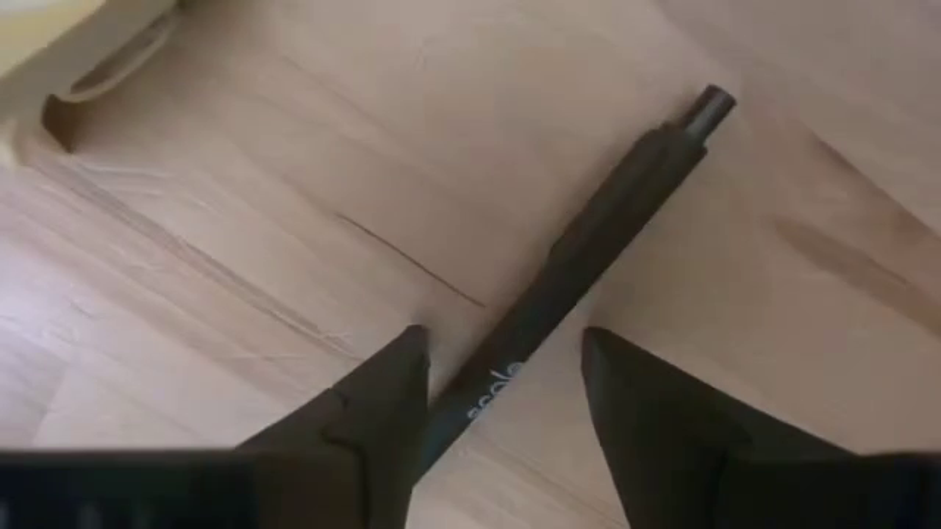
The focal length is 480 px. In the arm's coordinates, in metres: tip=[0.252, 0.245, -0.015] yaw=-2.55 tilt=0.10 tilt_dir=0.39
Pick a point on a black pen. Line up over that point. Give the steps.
Black pen: at (566, 279)
Spot straight below the gripper: (513, 343)
Offset right in the picture ≈ 0.010 m
Offset up in the picture ≈ 0.020 m
Picture right, in the arm's axes = (cos(yaw), sin(yaw)) = (cos(-2.55), sin(-2.55)) = (-0.830, -0.558)
Picture up, in the arm's axes = (-sin(yaw), cos(yaw)) = (0.558, -0.830)
Move = offset right × picture right + offset up × picture up = 0.010 × (-0.830, -0.558) + 0.020 × (0.558, -0.830) = (0.003, -0.022) m
Goal = tip + move = (0.252, 0.245) + (0.003, -0.022) = (0.255, 0.223) m
Distance to move = √(0.003² + (-0.022)²) = 0.022 m
Lined up before the move (within 0.02 m)? 0.022 ≥ 0.02, so no
